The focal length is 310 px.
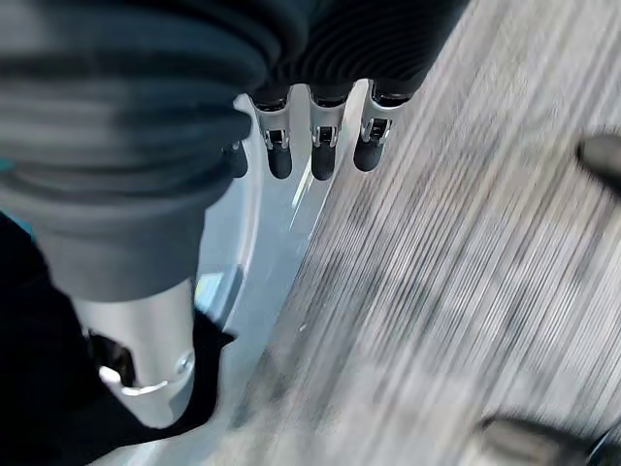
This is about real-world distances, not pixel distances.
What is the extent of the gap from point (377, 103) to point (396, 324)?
40.8 cm

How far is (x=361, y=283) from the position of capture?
1.610ft

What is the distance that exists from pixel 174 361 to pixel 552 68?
0.578 metres

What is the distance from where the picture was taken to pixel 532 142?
41.8cm

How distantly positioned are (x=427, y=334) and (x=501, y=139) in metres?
0.295

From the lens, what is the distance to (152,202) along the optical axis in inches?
1.80

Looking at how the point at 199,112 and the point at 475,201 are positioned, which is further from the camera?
the point at 475,201

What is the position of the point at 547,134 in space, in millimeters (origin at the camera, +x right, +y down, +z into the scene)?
(340, -153, 413)

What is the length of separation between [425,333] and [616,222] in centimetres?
27.8

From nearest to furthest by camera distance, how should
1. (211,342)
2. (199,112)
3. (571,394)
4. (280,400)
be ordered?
(199,112), (211,342), (571,394), (280,400)

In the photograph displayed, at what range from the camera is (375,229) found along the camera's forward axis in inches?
19.13

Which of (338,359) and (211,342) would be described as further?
(338,359)

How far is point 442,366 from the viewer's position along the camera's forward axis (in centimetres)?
44.7

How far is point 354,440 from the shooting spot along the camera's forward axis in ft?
1.596

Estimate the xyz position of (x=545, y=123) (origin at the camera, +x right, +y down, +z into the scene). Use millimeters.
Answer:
(338, -168, 414)

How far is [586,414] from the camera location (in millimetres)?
393

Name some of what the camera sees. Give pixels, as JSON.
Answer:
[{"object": "dark cloth", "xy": [28, 319]}]

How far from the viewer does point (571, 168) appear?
15.88 inches
